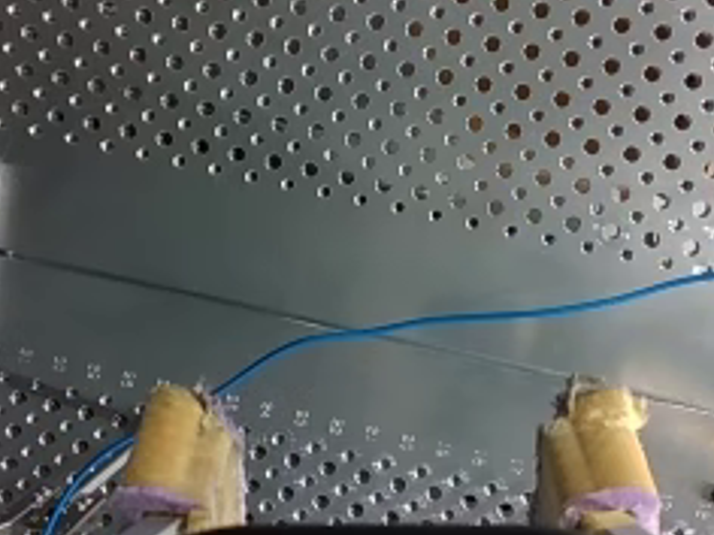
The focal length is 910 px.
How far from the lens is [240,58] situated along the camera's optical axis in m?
0.478

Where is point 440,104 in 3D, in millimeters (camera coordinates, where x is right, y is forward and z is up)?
(43, 467, 84)

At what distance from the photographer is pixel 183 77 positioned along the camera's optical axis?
1.584 ft

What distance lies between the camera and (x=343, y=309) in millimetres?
489

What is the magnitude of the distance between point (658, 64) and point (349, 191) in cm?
16.6

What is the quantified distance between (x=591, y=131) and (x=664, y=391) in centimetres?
14.0

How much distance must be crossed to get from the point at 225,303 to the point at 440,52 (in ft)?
0.575

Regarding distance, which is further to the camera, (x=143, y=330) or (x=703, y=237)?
(x=143, y=330)

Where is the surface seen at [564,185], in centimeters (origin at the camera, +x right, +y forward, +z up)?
(10.6, 46.4, 4.2)

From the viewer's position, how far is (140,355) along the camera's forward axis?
0.508m

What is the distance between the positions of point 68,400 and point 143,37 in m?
0.205

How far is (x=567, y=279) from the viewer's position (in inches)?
18.49

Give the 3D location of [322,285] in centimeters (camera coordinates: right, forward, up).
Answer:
(-1.9, 48.8, -1.0)

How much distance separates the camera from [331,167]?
479mm

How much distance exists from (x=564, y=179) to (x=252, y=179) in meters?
0.163

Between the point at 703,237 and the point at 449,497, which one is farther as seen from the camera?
the point at 449,497

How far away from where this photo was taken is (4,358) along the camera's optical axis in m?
0.519

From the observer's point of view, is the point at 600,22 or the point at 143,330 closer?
the point at 600,22

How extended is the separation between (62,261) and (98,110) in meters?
0.086

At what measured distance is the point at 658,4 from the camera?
0.445 m

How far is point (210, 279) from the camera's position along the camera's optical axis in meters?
0.497
